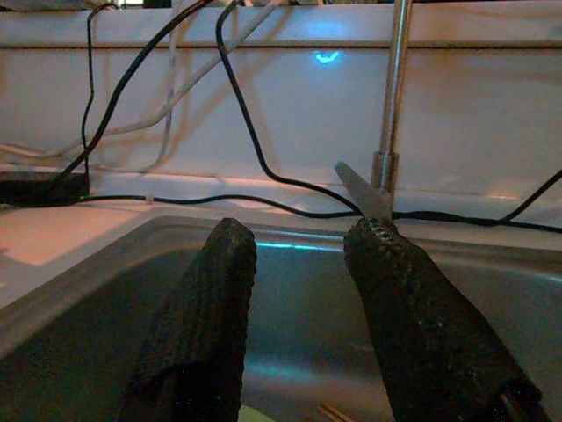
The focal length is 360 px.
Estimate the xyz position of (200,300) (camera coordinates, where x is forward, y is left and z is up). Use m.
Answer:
(0.067, 0.015, -0.018)

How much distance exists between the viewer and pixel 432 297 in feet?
0.219

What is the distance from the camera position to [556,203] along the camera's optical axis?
1.325 feet

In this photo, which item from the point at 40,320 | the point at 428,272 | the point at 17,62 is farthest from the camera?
the point at 17,62

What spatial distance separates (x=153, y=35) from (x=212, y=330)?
1.430 feet

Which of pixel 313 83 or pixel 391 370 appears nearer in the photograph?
pixel 391 370

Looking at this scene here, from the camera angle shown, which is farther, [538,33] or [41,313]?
[538,33]

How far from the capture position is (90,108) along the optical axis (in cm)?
47.0

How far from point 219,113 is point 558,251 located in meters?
0.404

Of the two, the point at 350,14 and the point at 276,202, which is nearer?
the point at 350,14

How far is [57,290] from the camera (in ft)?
0.921

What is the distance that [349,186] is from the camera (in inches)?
14.13

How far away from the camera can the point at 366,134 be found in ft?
1.359

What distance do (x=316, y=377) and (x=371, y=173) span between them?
0.809 feet

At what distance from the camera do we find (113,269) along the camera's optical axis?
31.9 centimetres

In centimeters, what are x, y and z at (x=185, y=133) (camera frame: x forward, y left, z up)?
(46.4, 12.3, 9.4)

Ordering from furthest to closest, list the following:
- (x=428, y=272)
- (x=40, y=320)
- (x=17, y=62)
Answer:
(x=17, y=62) → (x=40, y=320) → (x=428, y=272)

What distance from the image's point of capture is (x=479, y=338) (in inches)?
2.33

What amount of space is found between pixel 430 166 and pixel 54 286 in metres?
0.401

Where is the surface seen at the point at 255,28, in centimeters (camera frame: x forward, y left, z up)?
(35.2, 2.5, 17.5)

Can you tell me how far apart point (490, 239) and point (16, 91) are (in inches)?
25.04

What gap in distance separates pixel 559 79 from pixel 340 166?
24.9 centimetres

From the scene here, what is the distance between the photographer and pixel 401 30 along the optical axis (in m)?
0.334
